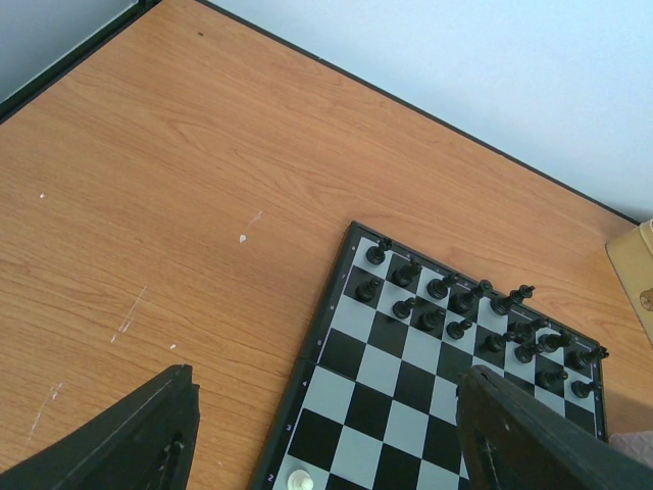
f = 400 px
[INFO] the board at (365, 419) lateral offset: Right by 2.8cm.
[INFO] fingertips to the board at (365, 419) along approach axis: 13.8cm.
